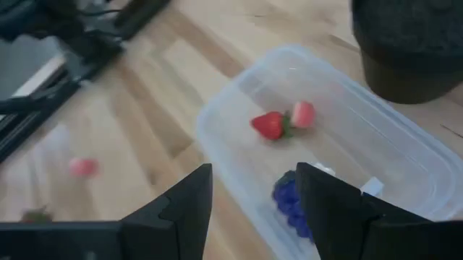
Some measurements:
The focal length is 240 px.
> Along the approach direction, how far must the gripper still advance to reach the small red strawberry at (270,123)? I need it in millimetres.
139 millimetres
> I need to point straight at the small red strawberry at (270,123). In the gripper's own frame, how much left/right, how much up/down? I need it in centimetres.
right by 3.0 centimetres, down by 2.4 centimetres
